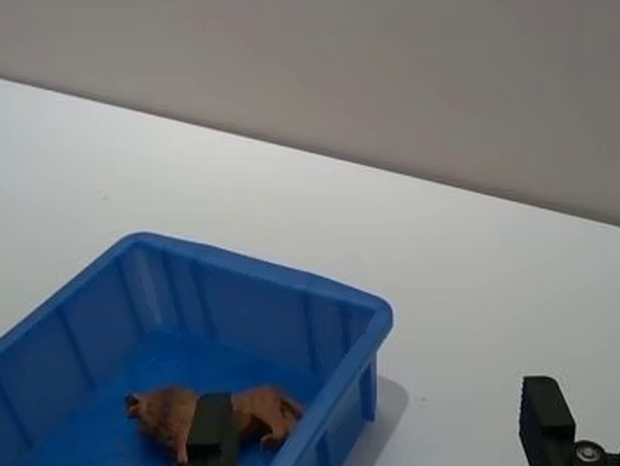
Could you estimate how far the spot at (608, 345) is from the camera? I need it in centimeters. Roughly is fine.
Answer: around 41cm
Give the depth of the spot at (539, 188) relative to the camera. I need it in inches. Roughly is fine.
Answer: around 21in
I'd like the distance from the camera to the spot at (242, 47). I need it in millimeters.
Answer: around 625mm
